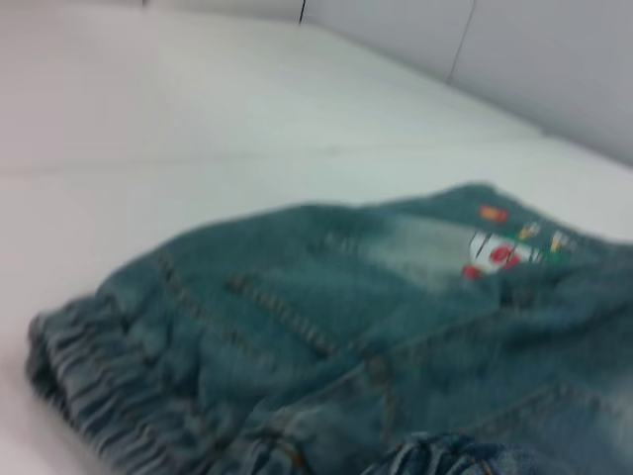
Please tell me the depth of the shorts at x=326, y=317 as seen from the camera. I need it in mm. Just the number.
360
how much deeper in the frame is pixel x=95, y=30 than pixel x=599, y=279
I need it in mm. Just the number.
406
Can you tell me whether pixel x=617, y=300 or pixel x=67, y=277 is closer to the camera?
pixel x=67, y=277
How far is it from the shorts at x=326, y=317 over to pixel x=67, y=277? I need it in mm. Just the number.
151
Could you estimate how far pixel x=624, y=314 is from the camera? I need it in mm. Just the number.
451
Tell me how far into the scene pixel x=397, y=251 sits, measured from the camera. I need it in mm. Just the number.
464
Camera distance of pixel x=438, y=258? I need it in mm. Just the number.
473
